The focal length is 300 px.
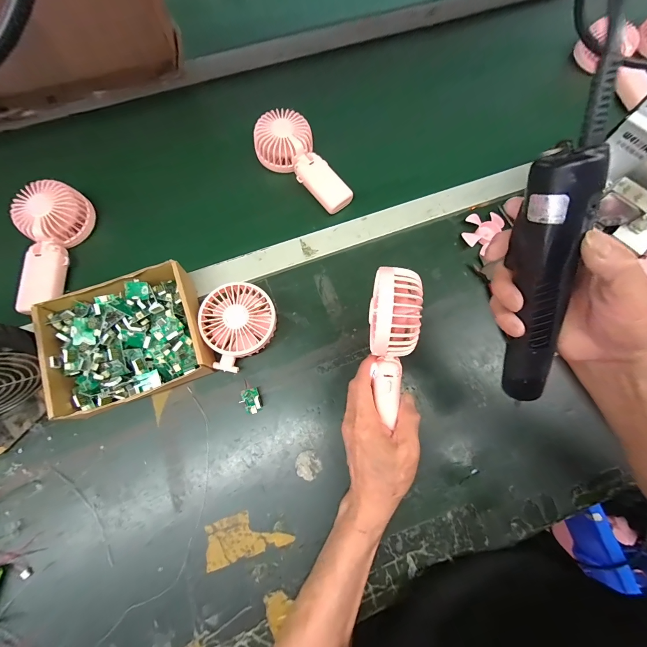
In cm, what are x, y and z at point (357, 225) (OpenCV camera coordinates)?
(4.9, -14.2, 43.7)

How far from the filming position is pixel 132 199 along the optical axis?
0.469m

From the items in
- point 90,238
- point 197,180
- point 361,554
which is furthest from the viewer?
point 197,180

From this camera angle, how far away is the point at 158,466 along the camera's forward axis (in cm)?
34.8

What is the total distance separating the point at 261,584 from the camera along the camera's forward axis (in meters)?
0.317

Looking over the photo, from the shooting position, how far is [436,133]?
0.625 metres

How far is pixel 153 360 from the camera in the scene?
0.339 m

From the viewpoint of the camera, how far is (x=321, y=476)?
1.142 ft

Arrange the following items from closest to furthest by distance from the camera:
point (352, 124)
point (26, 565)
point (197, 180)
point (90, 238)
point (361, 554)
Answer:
point (361, 554)
point (26, 565)
point (90, 238)
point (197, 180)
point (352, 124)

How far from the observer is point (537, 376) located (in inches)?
10.06

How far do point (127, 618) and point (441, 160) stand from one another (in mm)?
857

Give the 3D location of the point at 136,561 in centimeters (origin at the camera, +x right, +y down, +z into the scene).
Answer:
(-19.9, 25.3, 32.0)

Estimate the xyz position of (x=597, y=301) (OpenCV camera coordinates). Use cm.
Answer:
(19.3, -1.6, 21.2)

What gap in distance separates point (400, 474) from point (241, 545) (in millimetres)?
195

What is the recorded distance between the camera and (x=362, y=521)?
28.2cm

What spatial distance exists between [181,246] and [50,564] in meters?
0.441

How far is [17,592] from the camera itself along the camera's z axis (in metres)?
0.307

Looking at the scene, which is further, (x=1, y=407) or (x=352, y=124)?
(x=352, y=124)

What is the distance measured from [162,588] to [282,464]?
0.168m

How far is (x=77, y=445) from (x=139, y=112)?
497 mm

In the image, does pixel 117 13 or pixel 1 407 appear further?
pixel 117 13

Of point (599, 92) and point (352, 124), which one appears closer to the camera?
point (599, 92)

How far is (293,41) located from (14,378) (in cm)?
64.8
